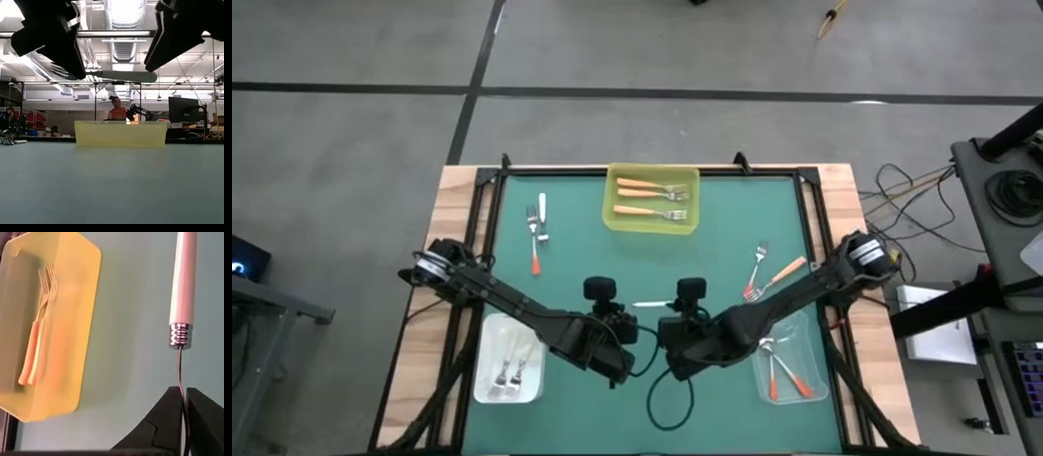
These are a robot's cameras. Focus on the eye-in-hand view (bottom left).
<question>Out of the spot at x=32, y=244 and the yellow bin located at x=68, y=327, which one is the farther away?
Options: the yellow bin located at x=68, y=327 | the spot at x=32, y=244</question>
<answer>the spot at x=32, y=244</answer>
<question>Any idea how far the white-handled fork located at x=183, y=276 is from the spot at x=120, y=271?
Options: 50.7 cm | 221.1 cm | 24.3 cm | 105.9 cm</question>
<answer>24.3 cm</answer>
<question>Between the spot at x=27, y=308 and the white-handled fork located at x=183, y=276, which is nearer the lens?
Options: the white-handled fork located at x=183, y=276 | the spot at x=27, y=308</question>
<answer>the white-handled fork located at x=183, y=276</answer>
